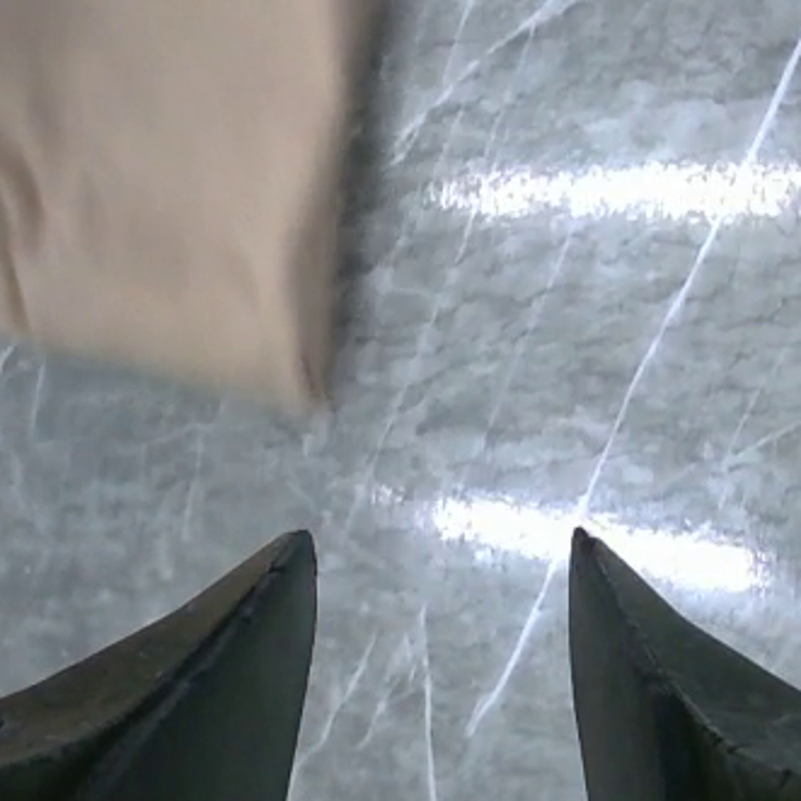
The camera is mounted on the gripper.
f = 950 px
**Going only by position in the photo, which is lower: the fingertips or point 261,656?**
point 261,656

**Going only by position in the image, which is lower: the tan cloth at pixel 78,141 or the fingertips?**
the fingertips

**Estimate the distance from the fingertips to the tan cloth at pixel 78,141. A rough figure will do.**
26 cm

